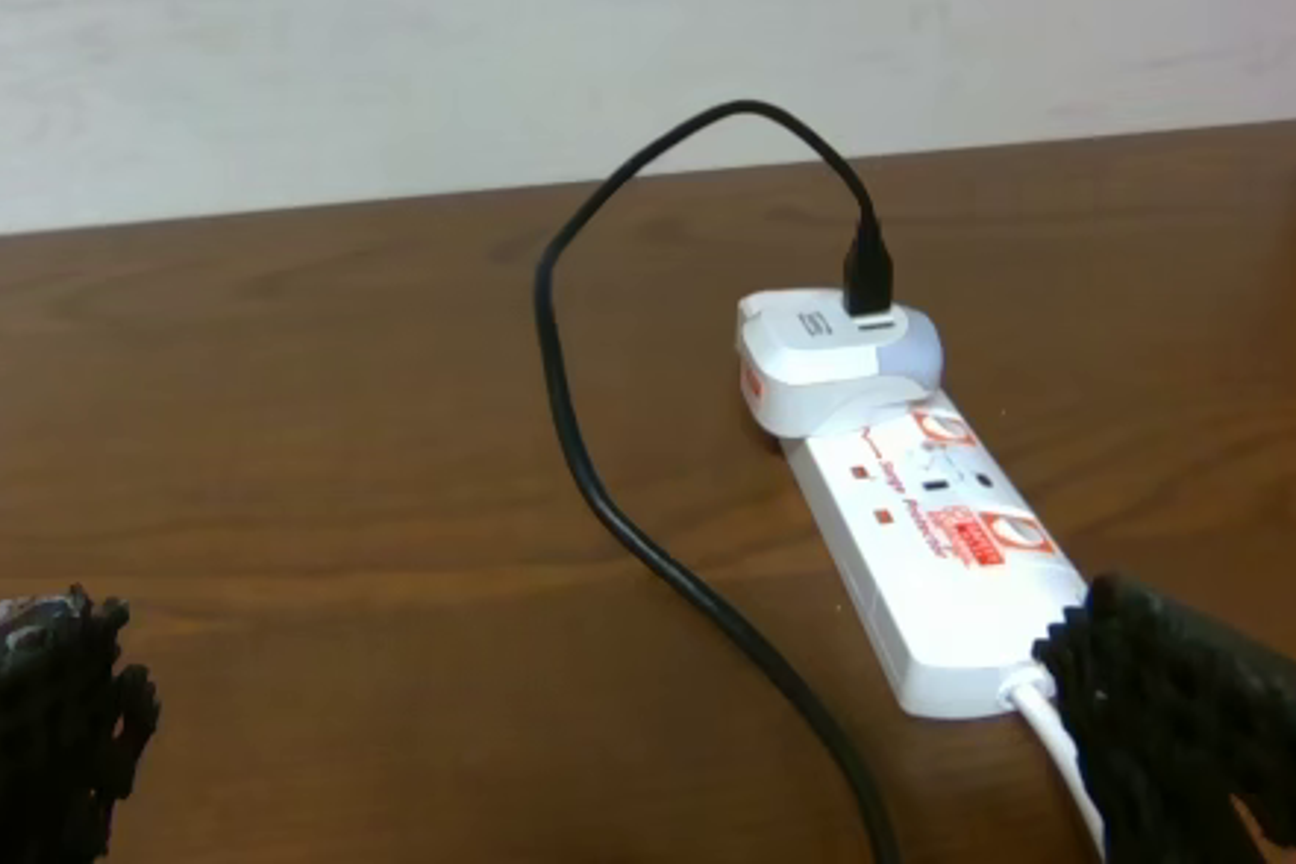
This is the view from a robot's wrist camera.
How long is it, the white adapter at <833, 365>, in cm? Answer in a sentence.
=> It comes to about 7.1 centimeters.
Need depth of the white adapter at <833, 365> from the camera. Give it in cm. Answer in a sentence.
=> The depth is 33.5 centimeters.
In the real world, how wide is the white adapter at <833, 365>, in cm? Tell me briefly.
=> Roughly 5.1 centimeters.
